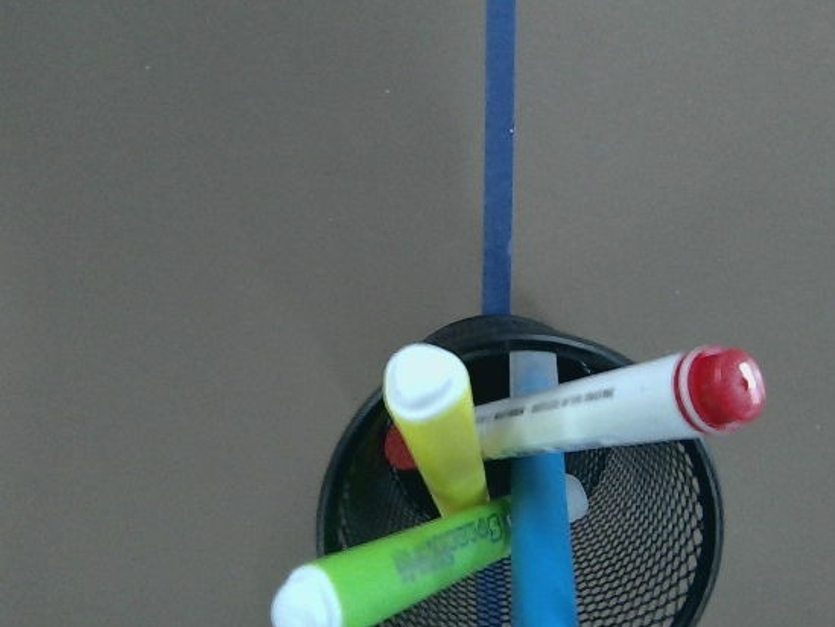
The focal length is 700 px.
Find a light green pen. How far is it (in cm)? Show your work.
Position in the image: (399, 568)
Edges: (380, 540), (412, 604)
Apparent size = sqrt((412 - 380)**2 + (604 - 540)**2) = 72 px
Physical size ~ 1.4 cm
Distance from the camera = focal length * physical size / apparent size = 700 * 1.4 / 72 = 13.6 cm
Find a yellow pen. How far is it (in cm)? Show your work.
Position in the image: (434, 423)
Edges: (399, 436), (475, 423)
Apparent size = sqrt((475 - 399)**2 + (436 - 423)**2) = 77 px
Physical size ~ 1.5 cm
Distance from the camera = focal length * physical size / apparent size = 700 * 1.5 / 77 = 13.6 cm
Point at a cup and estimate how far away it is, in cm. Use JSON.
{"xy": [686, 568], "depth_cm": 17.5}
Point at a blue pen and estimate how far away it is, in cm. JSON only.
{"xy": [539, 585], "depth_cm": 15.5}
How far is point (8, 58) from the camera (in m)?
0.23
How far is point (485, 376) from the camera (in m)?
0.23
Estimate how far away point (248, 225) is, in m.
0.24
